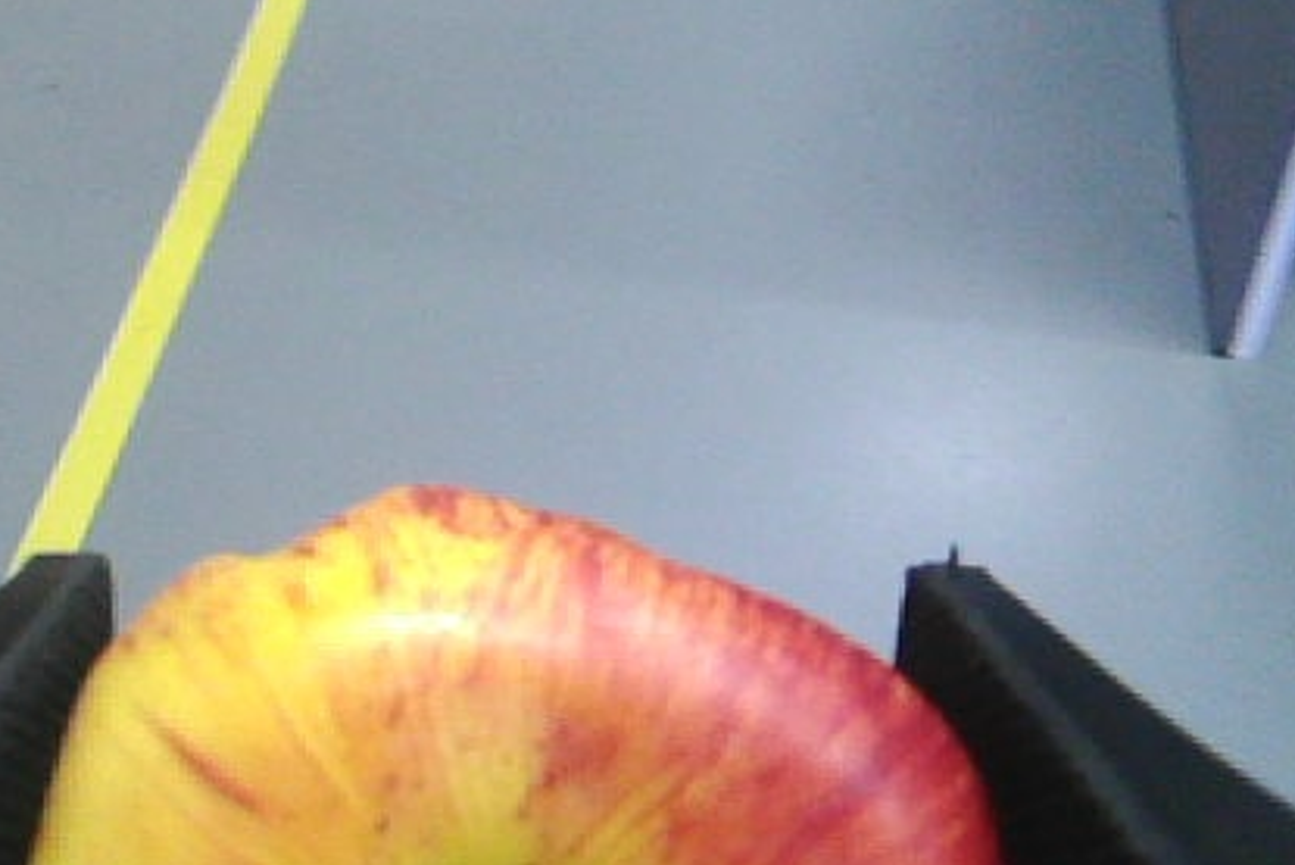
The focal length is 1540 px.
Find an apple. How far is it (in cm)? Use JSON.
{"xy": [460, 788], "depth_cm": 9.9}
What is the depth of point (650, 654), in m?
0.103
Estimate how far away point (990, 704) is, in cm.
9.4
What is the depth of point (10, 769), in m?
0.085
